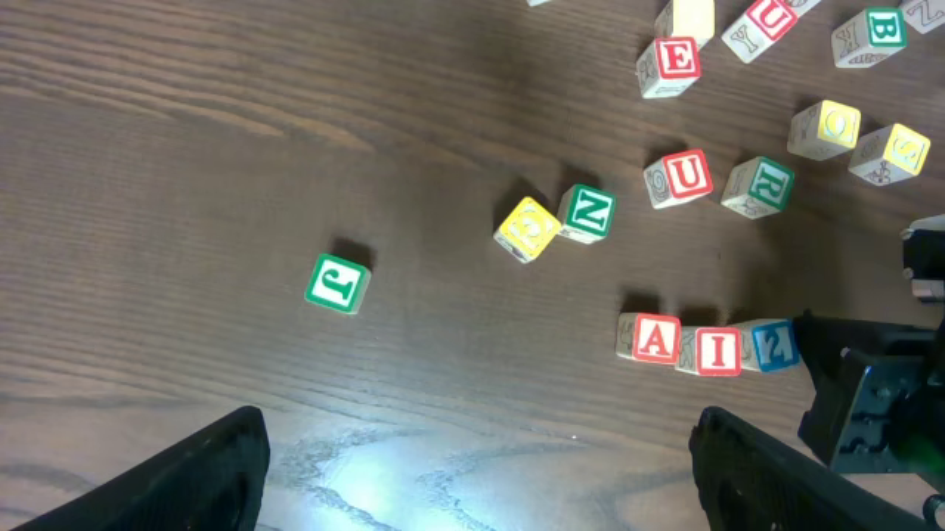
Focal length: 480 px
Q1. Planning a pinch grasp on the green-faced wooden cube near [340, 280]: how wide is it? Measure in centimetres.
A1. 3.3cm or so.

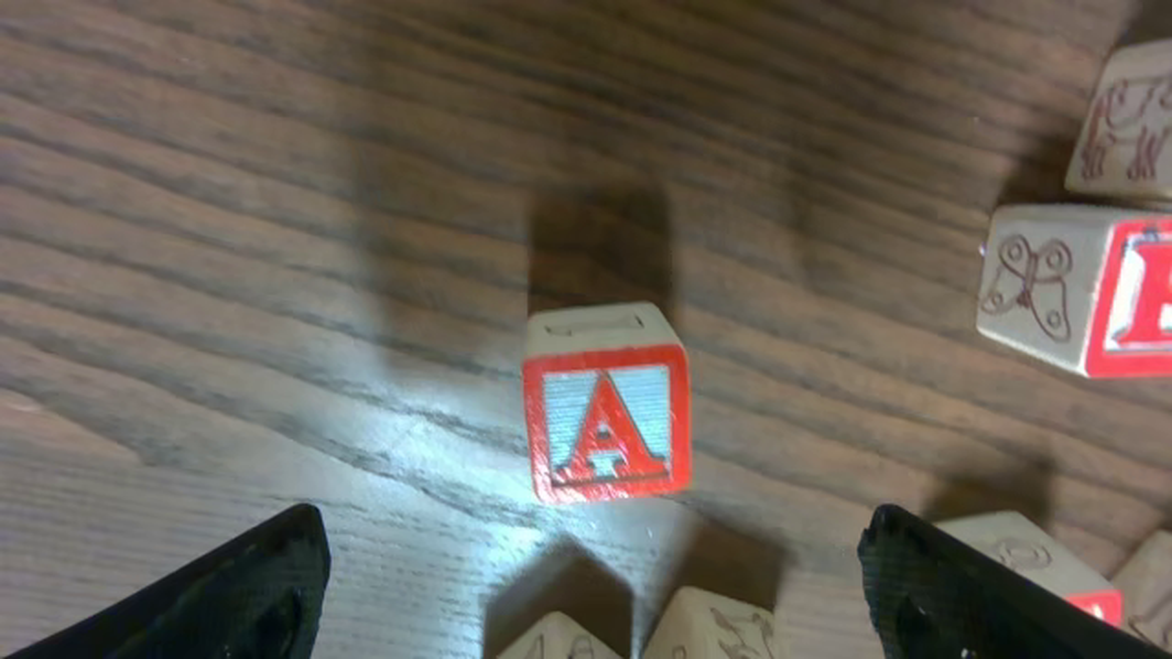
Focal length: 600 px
Q2. Planning a pinch grasp on the cube near [605, 372]: how wide is it? Measure in centimetres.
A2. 2.9cm or so.

